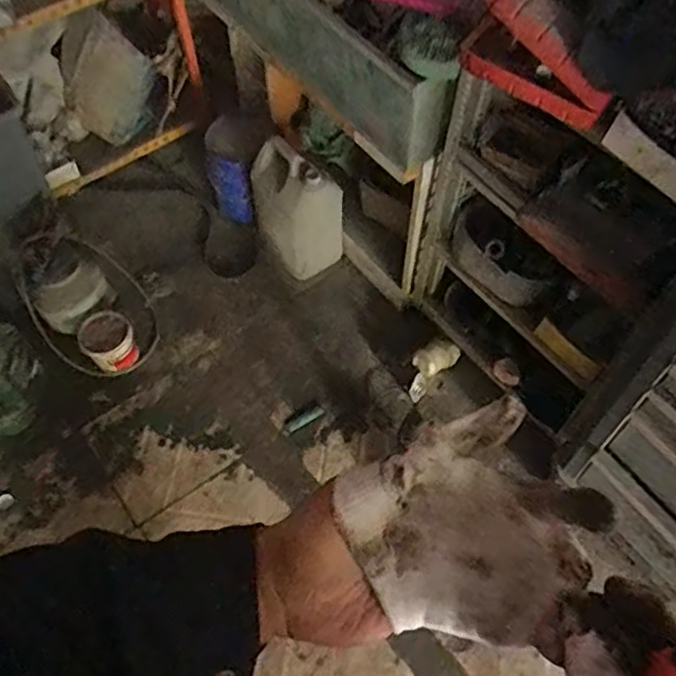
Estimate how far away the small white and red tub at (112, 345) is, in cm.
168.5
